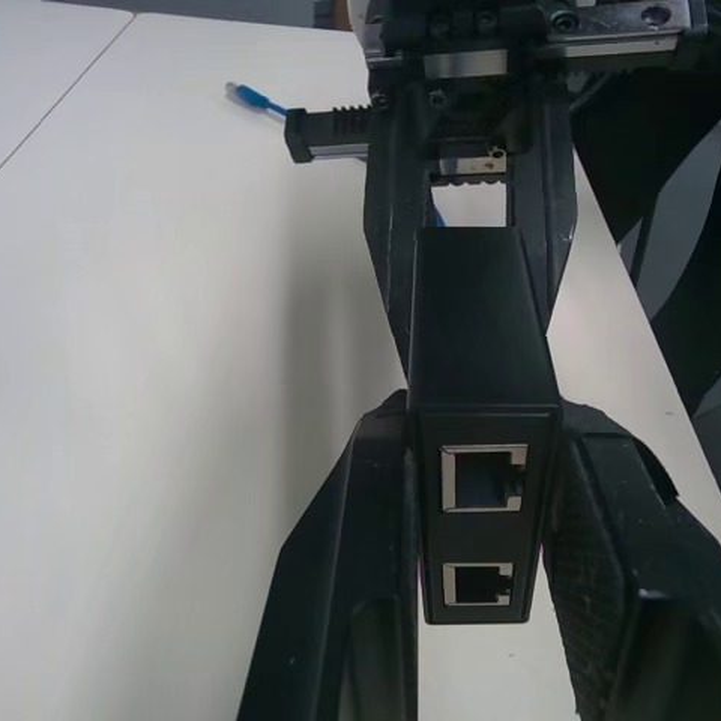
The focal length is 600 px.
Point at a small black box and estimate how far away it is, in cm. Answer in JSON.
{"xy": [478, 362], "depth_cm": 8.5}
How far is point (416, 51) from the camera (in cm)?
13.3
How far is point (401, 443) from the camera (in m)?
0.08
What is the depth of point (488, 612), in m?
0.10
